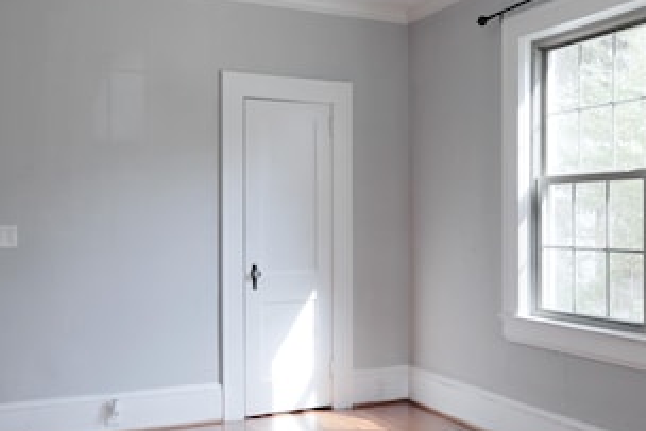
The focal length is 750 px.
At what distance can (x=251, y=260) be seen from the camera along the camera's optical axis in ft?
15.9

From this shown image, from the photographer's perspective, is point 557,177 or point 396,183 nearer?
point 557,177

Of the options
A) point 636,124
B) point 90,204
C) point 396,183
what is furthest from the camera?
point 396,183

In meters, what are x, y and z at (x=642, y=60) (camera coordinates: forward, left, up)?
(3.64, -1.54, 0.74)

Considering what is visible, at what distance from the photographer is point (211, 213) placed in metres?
4.74

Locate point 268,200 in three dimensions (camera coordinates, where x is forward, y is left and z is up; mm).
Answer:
(4912, 353, 95)

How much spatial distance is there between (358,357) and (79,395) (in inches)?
72.7

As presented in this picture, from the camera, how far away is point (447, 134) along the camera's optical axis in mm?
4938

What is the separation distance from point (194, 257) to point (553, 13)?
2.51 metres

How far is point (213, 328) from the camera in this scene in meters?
4.73

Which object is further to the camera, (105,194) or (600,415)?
(105,194)

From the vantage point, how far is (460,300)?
15.8ft

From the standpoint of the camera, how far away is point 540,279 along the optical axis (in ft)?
13.9

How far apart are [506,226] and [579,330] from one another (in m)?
0.77

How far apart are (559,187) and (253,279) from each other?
1964 mm

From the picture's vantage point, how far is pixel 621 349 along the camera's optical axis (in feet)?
11.8

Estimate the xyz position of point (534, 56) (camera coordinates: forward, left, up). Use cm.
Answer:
(428, -120, 90)

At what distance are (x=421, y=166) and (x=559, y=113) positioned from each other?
4.08 ft

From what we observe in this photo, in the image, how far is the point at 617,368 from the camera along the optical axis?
12.0 feet

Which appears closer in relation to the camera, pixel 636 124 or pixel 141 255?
pixel 636 124

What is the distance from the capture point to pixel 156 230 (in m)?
4.59

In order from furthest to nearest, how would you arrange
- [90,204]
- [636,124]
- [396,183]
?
[396,183]
[90,204]
[636,124]

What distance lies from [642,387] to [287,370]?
89.5 inches
